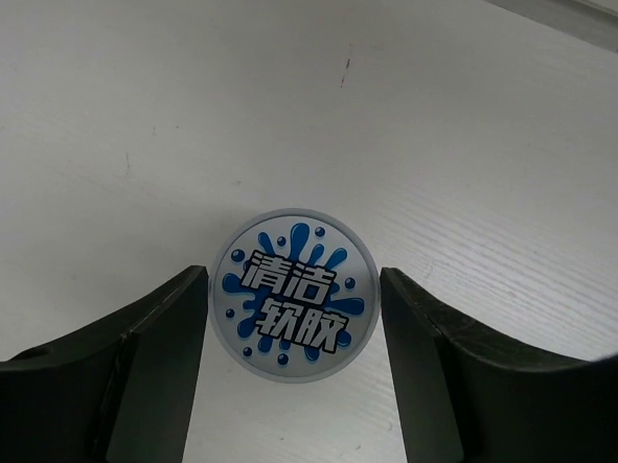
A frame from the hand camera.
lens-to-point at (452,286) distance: 8.4 inches
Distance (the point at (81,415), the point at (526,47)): 10.0 inches
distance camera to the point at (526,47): 8.6 inches
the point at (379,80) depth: 8.8 inches
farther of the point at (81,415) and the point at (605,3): The point at (605,3)
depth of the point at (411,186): 8.6 inches
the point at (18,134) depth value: 9.3 inches
